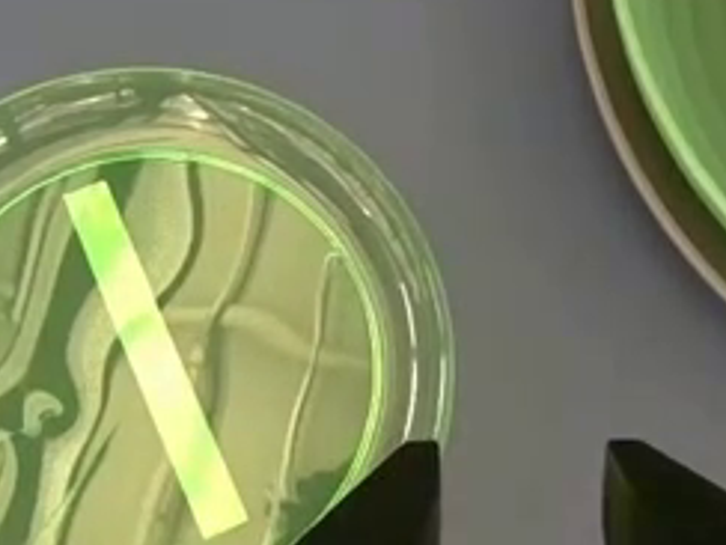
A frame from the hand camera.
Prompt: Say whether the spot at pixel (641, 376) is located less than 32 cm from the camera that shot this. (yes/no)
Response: yes

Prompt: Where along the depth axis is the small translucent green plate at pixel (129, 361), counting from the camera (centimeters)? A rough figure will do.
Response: ~25 cm

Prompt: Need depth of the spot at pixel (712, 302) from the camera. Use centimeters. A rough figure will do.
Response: ~26 cm

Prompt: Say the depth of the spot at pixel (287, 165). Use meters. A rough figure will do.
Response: ~0.26 m

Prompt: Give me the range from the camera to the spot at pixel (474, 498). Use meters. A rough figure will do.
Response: ~0.24 m

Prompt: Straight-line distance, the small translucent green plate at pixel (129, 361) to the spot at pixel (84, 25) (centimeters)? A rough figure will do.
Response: ~9 cm

